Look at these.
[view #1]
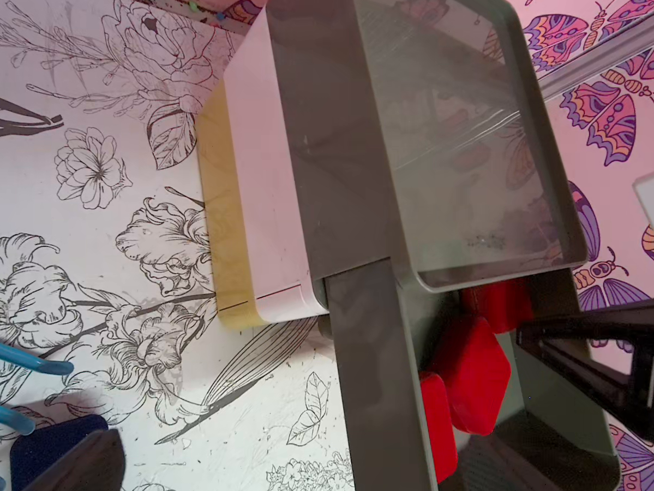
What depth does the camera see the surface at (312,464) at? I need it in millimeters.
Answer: 347 millimeters
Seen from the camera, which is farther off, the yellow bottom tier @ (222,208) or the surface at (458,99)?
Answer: the yellow bottom tier @ (222,208)
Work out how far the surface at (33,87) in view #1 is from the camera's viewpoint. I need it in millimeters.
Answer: 273 millimeters
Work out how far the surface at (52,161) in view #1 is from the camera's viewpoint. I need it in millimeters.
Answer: 269 millimeters
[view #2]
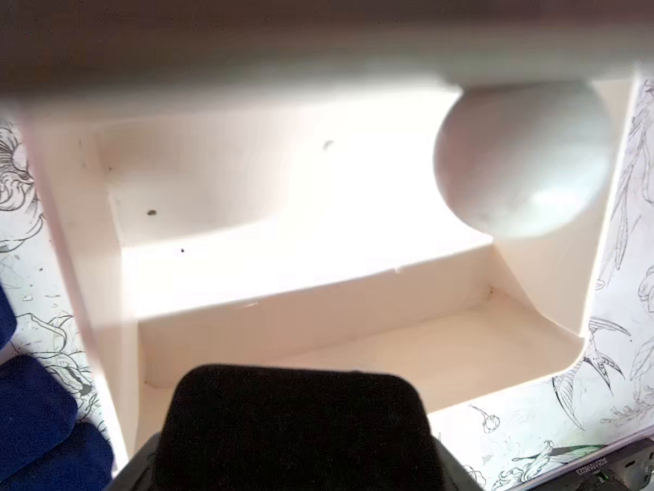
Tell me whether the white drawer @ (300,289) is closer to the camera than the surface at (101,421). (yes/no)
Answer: yes
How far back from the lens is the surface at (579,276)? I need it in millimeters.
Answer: 171 millimeters
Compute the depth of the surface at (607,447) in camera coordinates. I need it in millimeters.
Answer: 471 millimeters
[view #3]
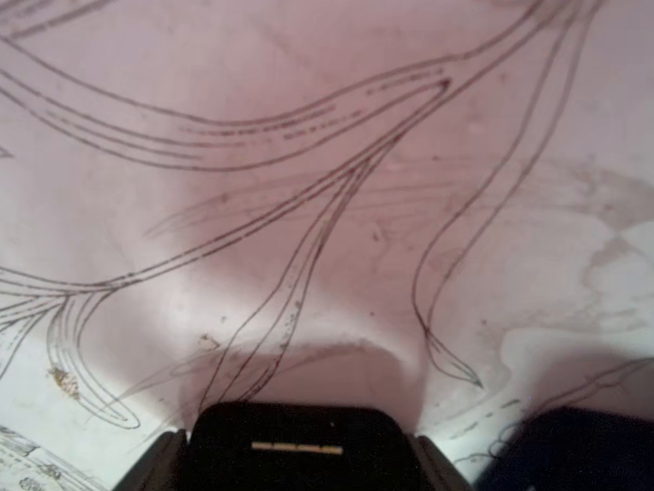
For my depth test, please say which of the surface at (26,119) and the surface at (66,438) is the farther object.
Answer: the surface at (66,438)
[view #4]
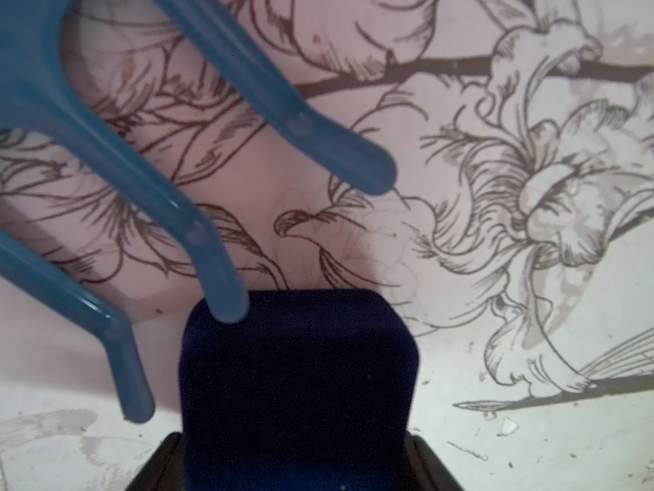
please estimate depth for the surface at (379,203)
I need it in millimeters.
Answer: 93 millimeters
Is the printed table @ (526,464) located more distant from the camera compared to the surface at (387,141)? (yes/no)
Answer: yes
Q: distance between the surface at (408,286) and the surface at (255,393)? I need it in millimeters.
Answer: 50 millimeters
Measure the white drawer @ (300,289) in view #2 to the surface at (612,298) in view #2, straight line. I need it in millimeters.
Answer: 363 millimeters
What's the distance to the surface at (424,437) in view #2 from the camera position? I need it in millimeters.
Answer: 74 millimeters
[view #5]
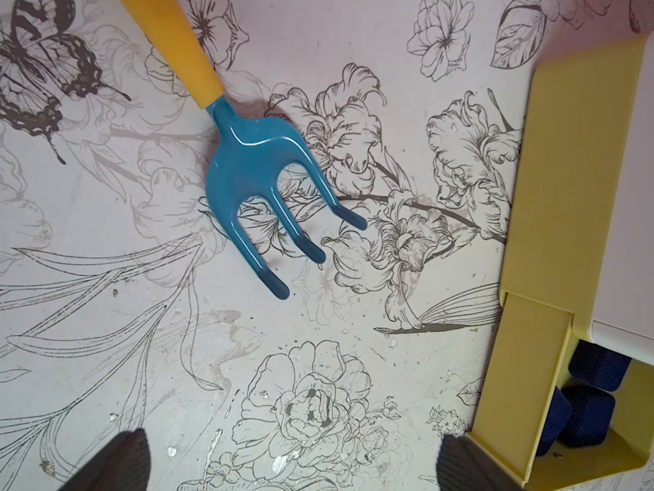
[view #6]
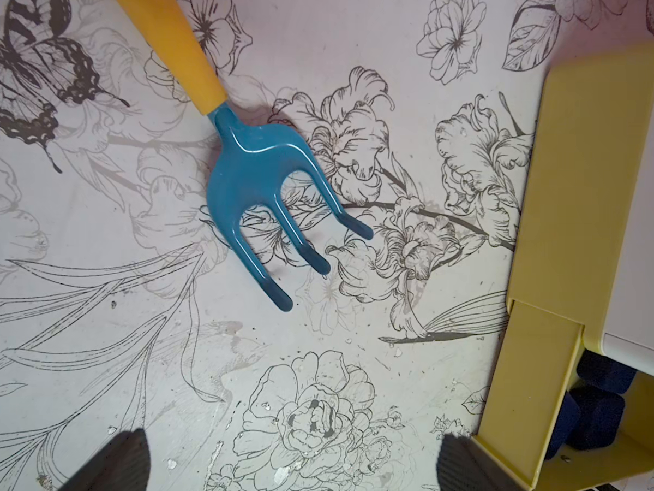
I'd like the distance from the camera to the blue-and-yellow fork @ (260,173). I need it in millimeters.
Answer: 211 millimeters
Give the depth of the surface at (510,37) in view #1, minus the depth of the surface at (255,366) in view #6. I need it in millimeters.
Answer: 70 millimeters
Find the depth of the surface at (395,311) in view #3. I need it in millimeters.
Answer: 83 millimeters
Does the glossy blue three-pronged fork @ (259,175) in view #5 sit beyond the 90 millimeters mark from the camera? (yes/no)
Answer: yes
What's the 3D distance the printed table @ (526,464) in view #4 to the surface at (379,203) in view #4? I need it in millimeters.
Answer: 112 millimeters
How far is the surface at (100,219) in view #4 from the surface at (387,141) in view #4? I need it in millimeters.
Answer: 68 millimeters
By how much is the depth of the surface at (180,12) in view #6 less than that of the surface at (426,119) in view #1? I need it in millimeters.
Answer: 36 millimeters
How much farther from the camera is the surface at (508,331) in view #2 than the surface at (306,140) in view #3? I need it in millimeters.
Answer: 138 millimeters
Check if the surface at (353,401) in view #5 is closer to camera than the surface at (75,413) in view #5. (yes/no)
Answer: no
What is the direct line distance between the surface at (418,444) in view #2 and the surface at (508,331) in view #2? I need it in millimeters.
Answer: 151 millimeters
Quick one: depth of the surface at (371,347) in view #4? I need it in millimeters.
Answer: 80 millimeters
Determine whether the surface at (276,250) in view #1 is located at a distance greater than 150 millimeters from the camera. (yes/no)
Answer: yes
